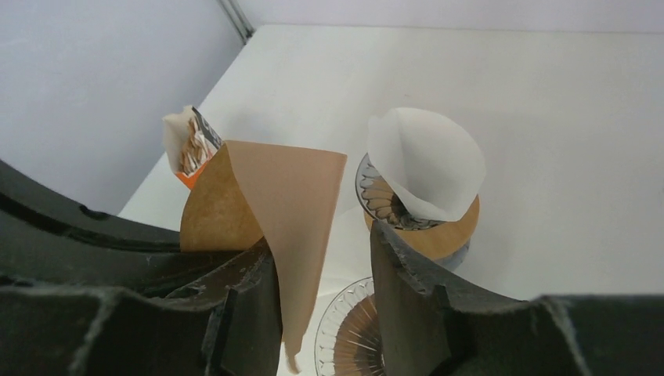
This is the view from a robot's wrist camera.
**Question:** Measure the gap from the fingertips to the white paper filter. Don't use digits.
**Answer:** Twenty centimetres.

